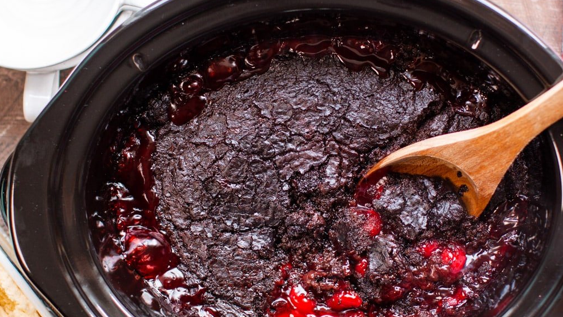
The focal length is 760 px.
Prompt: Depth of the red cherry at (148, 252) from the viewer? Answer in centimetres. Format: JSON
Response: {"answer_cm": 48}

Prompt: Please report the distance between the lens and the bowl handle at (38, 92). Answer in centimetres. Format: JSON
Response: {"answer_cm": 50}

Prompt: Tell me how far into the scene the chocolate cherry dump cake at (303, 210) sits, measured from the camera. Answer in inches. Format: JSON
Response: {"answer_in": 19}

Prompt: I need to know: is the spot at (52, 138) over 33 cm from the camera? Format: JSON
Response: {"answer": true}

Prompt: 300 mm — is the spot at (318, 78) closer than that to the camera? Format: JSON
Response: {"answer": false}

